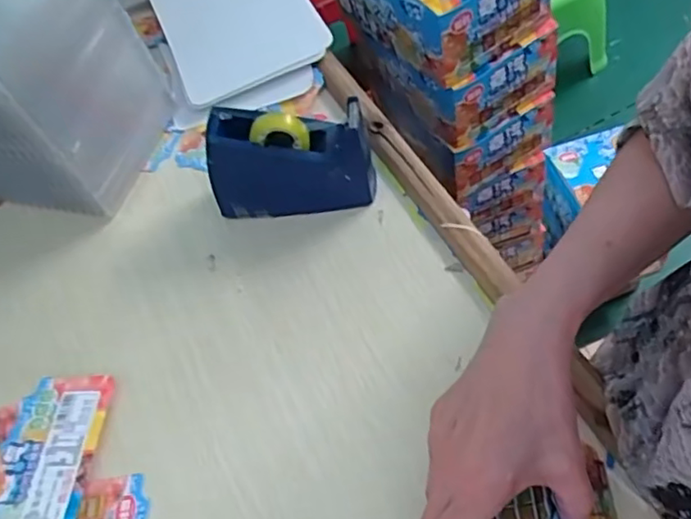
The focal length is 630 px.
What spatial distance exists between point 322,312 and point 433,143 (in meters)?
0.34

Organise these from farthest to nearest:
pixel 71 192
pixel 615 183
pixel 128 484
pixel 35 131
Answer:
pixel 71 192, pixel 35 131, pixel 128 484, pixel 615 183

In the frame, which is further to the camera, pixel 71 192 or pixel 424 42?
pixel 424 42

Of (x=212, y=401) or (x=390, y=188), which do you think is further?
(x=390, y=188)

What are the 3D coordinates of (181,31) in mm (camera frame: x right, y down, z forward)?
(-207, -289, 828)

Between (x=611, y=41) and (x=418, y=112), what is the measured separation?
1.00 metres

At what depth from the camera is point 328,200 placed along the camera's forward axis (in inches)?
21.66

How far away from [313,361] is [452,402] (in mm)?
166

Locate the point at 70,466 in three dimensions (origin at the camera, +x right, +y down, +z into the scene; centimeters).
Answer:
(-19.3, 14.7, 45.2)

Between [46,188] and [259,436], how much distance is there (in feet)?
1.02

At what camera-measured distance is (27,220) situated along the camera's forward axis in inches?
24.53

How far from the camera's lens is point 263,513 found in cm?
41.7

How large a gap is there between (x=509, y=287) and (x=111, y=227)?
0.36 metres

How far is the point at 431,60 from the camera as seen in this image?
2.151ft

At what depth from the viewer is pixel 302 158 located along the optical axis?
0.52 metres

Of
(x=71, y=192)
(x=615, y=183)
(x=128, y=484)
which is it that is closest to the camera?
(x=615, y=183)

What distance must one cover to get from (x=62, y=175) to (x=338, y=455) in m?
0.34

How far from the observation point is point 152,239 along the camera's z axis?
0.58m

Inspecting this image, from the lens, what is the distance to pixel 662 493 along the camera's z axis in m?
0.34

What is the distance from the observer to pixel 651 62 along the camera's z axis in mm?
1490

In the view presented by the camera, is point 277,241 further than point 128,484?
Yes

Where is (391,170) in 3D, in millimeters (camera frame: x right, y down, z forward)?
(43, -81, 575)

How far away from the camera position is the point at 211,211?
58.2cm
